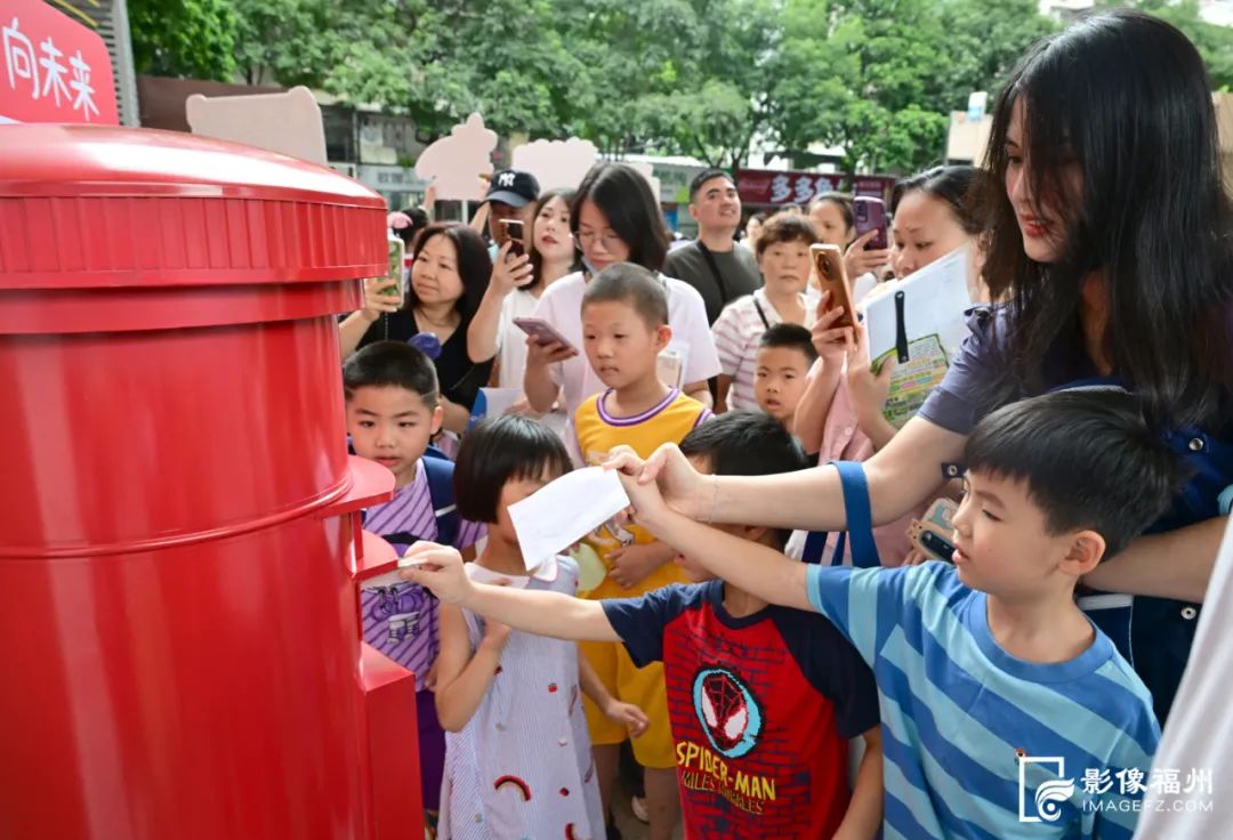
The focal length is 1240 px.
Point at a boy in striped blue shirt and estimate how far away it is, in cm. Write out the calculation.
Location: (994, 628)
Opposite edges: (984, 421), (1004, 836)
Size in pixels = sqrt((1004 - 984)^2 + (836 - 421)^2) = 415 px
Real size ≈ 50.0 cm
Depth = focal length * real size / size in pixels = 1240 * 50.0 / 415 = 149.4 cm
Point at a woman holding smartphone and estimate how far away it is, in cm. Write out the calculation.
Location: (607, 242)
Opposite edges: (571, 414), (633, 168)
Size in pixels = sqrt((633 - 571)^2 + (414 - 168)^2) = 254 px
Real size ≈ 59.5 cm
Depth = focal length * real size / size in pixels = 1240 * 59.5 / 254 = 290.5 cm
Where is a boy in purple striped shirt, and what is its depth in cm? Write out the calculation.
Location: (405, 519)
Opposite edges: (391, 341), (432, 823)
Size in pixels = sqrt((432 - 391)^2 + (823 - 341)^2) = 484 px
Real size ≈ 86.8 cm
Depth = focal length * real size / size in pixels = 1240 * 86.8 / 484 = 222.4 cm
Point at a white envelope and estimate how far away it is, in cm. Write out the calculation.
Location: (566, 513)
Opposite edges: (518, 541), (619, 478)
Size in pixels = sqrt((619 - 518)^2 + (541 - 478)^2) = 119 px
Real size ≈ 14.2 cm
Depth = focal length * real size / size in pixels = 1240 * 14.2 / 119 = 148.0 cm
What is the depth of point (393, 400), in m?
2.22
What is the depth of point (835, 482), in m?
1.75
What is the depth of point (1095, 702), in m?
1.44
